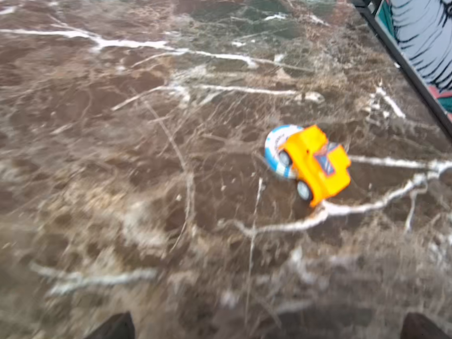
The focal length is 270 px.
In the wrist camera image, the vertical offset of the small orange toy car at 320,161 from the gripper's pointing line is 0.022 m up.
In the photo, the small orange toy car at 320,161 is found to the right of the gripper.
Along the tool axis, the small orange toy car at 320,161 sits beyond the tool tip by 0.083 m.
